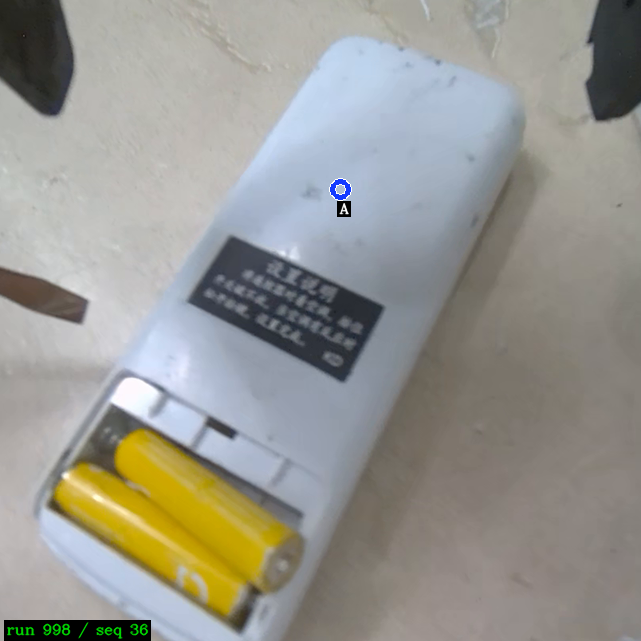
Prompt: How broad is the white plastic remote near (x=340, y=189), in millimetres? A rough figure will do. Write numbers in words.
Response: Fifty-three millimetres

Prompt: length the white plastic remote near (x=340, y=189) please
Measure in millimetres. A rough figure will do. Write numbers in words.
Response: One hundred thirty-two millimetres

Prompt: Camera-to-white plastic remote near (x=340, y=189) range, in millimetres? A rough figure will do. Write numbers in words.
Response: One hundred twenty millimetres

